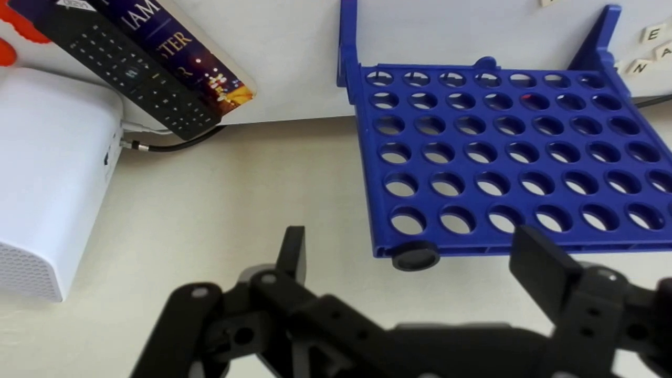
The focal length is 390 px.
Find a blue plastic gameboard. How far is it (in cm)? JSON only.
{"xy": [507, 167], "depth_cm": 28.5}
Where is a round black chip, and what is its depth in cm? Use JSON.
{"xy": [416, 257], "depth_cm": 23.5}
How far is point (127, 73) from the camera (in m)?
0.358
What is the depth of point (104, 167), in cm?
42.4
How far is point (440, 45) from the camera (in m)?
0.406
